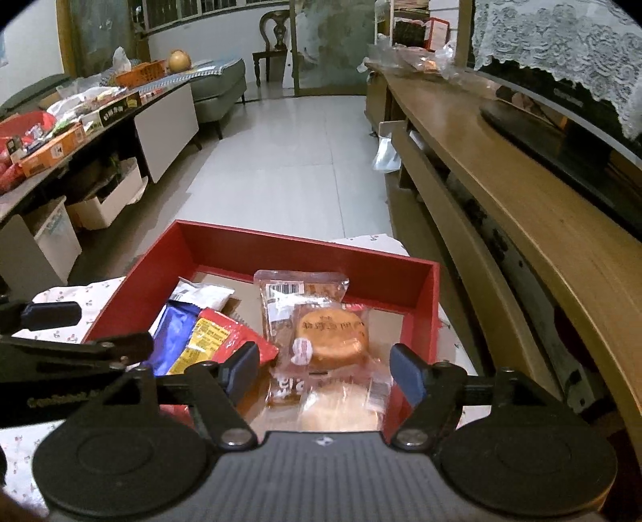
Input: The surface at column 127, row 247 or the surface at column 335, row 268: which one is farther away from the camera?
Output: surface at column 127, row 247
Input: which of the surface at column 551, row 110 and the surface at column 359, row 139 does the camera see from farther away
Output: surface at column 359, row 139
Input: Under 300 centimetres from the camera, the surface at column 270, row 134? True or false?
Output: true
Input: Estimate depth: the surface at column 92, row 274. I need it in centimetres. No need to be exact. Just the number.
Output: 62
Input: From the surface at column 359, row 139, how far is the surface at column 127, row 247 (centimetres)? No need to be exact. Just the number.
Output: 114
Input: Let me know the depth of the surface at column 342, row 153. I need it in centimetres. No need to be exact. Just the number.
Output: 123
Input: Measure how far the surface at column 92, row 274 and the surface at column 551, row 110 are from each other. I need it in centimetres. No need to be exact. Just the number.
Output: 120
